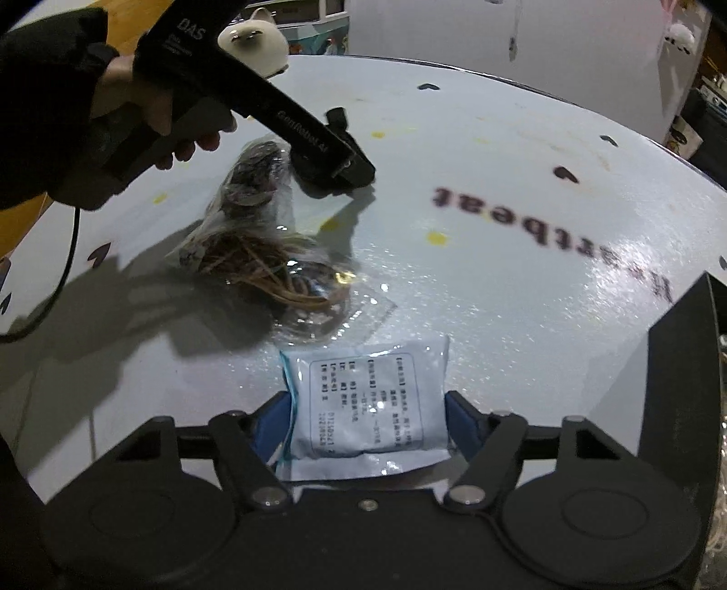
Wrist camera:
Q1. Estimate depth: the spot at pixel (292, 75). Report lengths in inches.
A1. 16.4

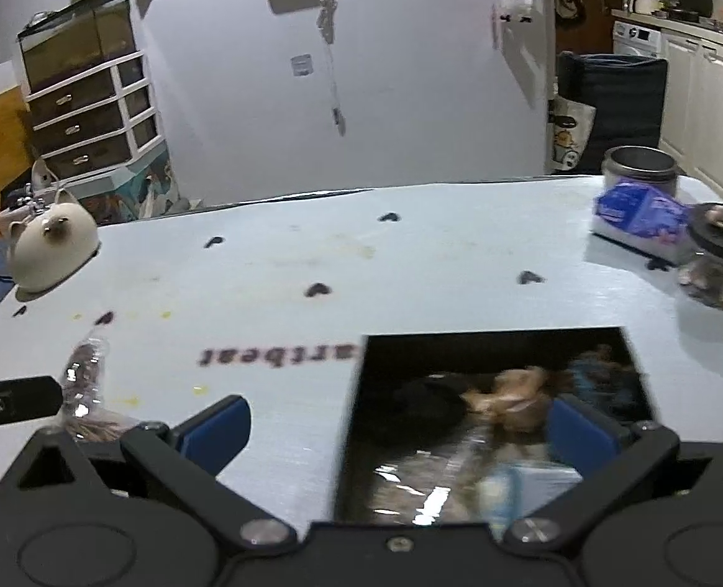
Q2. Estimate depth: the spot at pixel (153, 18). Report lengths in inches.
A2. 41.7

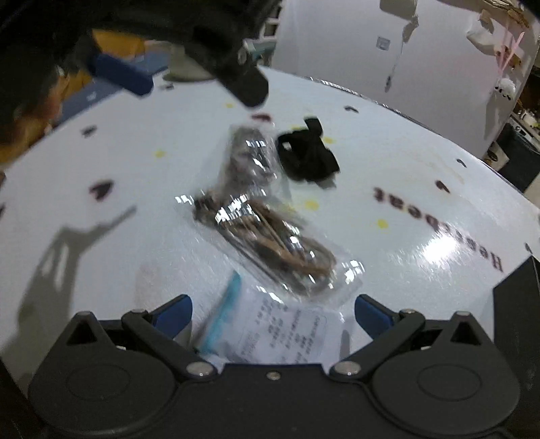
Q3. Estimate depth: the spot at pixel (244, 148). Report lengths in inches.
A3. 10.0

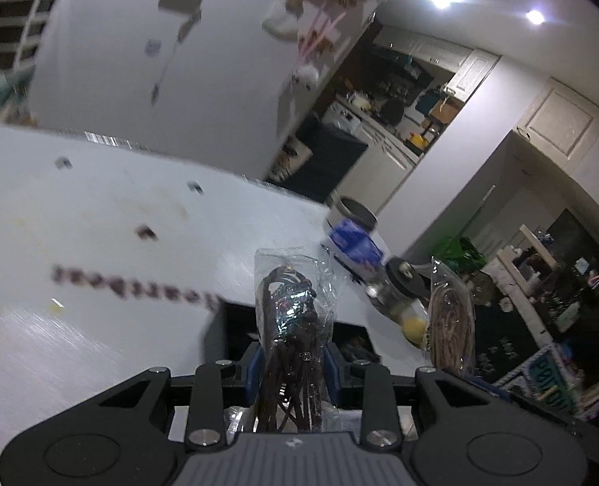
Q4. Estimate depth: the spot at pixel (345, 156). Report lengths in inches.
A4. 56.6

